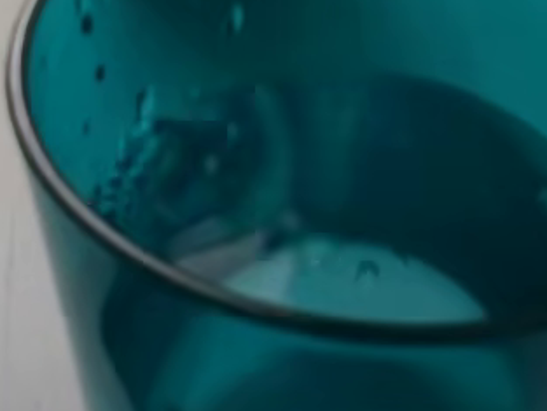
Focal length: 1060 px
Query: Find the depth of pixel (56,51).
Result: Depth: 113 mm.
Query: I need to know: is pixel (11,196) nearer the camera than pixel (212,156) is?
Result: no
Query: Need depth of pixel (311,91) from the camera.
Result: 151 mm from the camera.
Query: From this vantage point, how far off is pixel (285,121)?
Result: Approximately 153 mm.
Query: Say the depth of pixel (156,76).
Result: I'd say 133 mm.
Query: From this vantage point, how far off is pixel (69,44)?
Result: It's 115 mm away.
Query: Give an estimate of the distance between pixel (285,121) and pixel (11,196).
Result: It's about 93 mm.
